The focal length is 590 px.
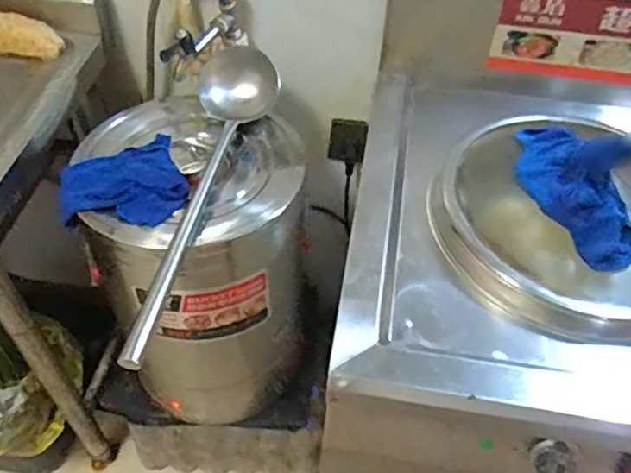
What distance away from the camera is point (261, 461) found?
1168mm

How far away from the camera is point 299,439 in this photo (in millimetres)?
1106

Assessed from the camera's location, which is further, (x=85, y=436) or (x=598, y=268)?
(x=85, y=436)

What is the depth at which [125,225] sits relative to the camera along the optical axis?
2.470 ft

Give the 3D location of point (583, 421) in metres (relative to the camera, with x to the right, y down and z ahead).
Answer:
(0.246, 0.171, 0.547)

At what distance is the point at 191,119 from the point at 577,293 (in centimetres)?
58.6

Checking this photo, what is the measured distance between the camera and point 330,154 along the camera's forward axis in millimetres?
1086

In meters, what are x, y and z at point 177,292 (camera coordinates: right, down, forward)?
(-0.180, 0.072, 0.768)

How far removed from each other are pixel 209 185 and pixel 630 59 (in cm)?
58.9

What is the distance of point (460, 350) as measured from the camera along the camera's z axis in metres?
0.591

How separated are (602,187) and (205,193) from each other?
46.3cm

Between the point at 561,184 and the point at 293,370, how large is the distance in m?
0.561

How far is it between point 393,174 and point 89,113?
638 millimetres

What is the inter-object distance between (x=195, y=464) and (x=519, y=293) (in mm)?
829

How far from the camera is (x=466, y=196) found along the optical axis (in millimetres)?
819

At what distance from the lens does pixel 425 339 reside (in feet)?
1.955

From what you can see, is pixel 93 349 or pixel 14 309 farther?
pixel 93 349

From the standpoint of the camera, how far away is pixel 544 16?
0.786m

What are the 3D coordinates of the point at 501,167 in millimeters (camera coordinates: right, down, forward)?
(252, -93, 804)

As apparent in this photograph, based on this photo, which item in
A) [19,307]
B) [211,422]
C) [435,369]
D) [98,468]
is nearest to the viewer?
[435,369]

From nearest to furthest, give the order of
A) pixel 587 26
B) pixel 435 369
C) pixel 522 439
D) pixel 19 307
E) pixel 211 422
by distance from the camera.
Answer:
1. pixel 435 369
2. pixel 522 439
3. pixel 587 26
4. pixel 19 307
5. pixel 211 422

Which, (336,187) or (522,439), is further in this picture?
(336,187)

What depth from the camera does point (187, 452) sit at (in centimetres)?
116.2
